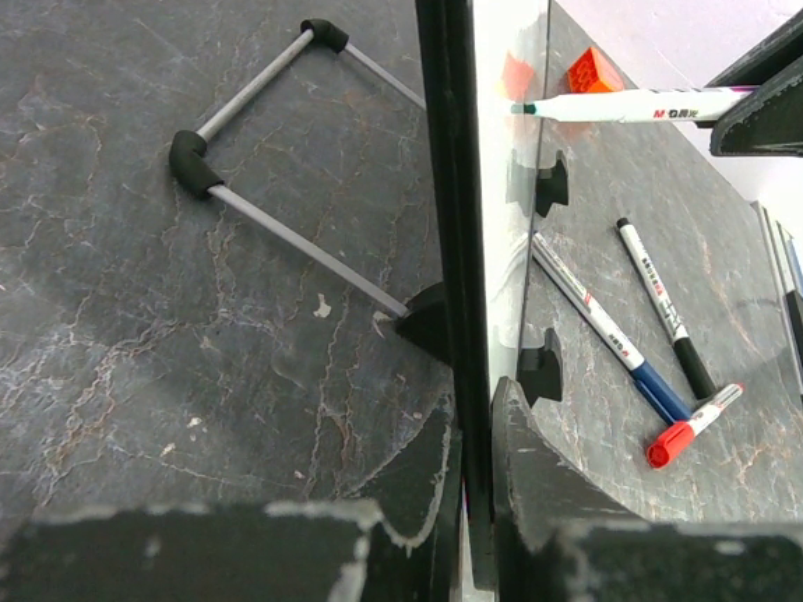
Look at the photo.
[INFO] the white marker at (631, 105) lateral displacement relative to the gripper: right 48 millimetres
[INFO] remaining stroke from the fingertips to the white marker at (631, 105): 91 millimetres
